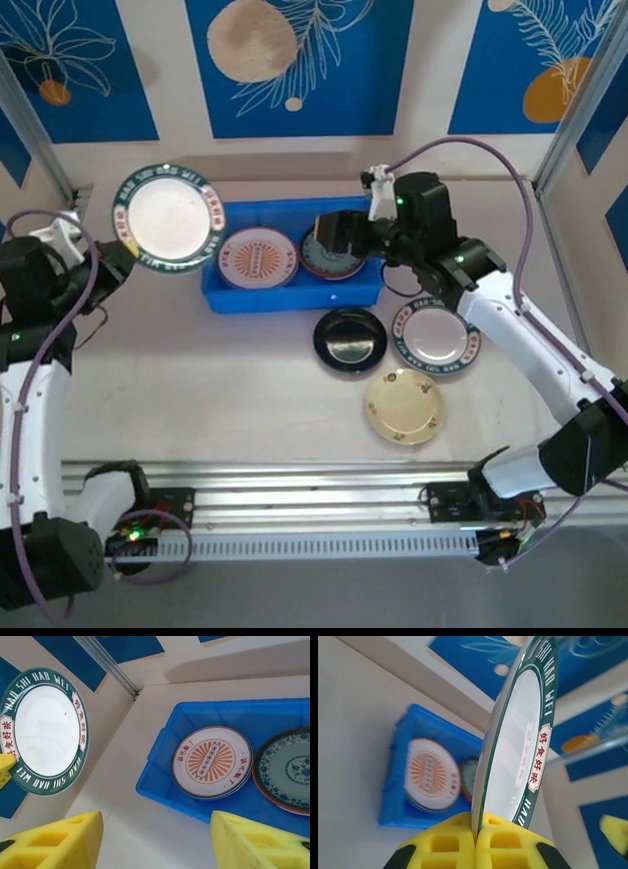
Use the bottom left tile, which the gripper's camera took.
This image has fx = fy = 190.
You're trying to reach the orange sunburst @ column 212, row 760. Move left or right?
Right.
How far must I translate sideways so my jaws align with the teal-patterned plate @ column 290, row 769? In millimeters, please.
Right by 236 millimetres.
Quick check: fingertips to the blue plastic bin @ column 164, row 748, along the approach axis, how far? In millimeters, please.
338 millimetres.
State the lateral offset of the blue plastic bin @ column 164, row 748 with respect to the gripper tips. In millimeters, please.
Right by 21 millimetres.
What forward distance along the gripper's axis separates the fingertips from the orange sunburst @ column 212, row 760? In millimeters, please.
302 millimetres.
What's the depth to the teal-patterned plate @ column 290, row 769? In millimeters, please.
330 millimetres.
